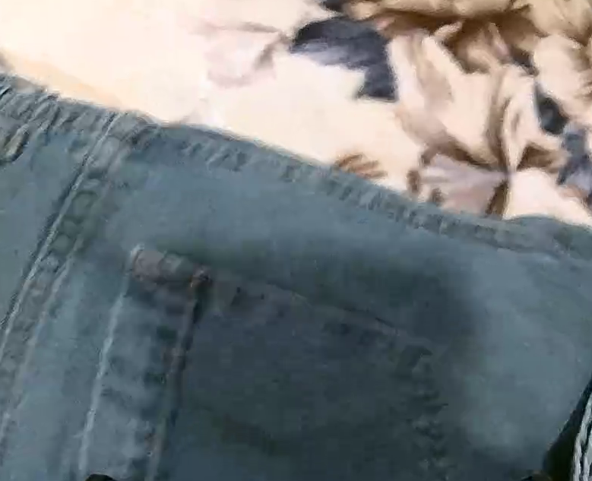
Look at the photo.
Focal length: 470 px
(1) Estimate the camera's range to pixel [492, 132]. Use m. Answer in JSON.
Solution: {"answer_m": 0.225}
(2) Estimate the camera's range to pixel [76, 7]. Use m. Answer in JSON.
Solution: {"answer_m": 0.209}
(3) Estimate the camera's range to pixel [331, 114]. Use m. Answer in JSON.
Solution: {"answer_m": 0.211}
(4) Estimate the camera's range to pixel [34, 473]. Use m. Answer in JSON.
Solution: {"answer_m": 0.132}
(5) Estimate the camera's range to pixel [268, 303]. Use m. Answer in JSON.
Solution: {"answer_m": 0.168}
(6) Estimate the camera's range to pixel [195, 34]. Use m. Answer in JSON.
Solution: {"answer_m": 0.213}
